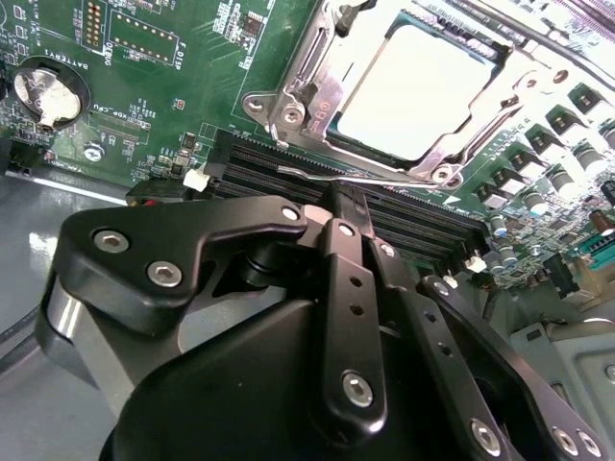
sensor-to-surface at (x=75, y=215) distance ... 7.6 cm
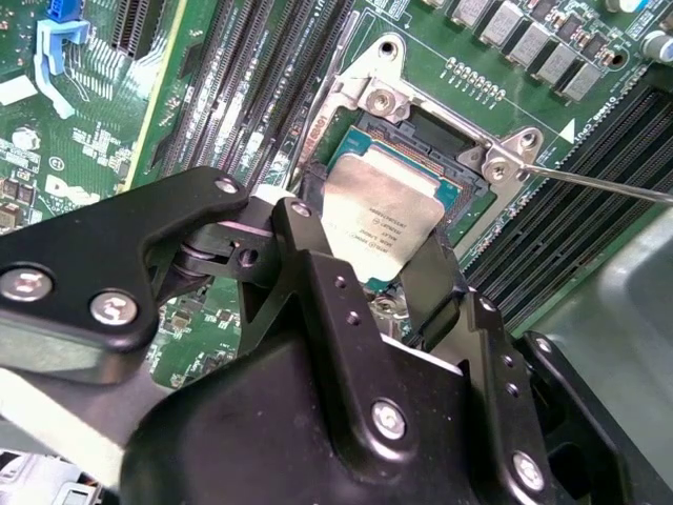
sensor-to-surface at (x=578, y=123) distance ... 13.3 cm
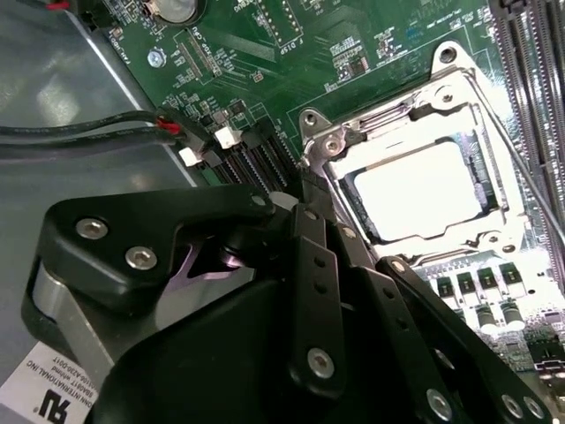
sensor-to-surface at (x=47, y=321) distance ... 7.5 cm
